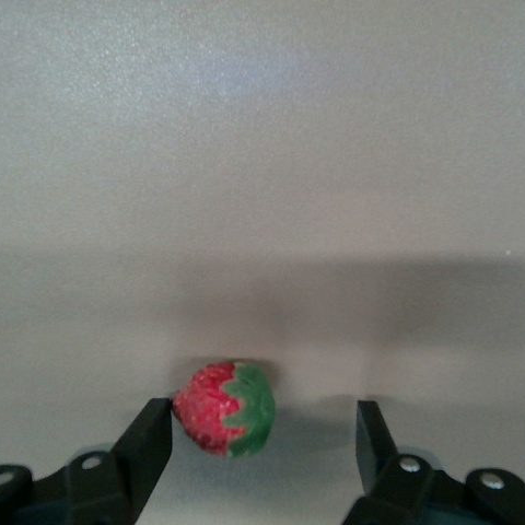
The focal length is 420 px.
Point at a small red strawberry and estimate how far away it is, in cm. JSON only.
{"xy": [224, 405], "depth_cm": 13.4}
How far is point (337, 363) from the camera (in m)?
0.153
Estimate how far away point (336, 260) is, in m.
0.146
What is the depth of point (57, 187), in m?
0.144
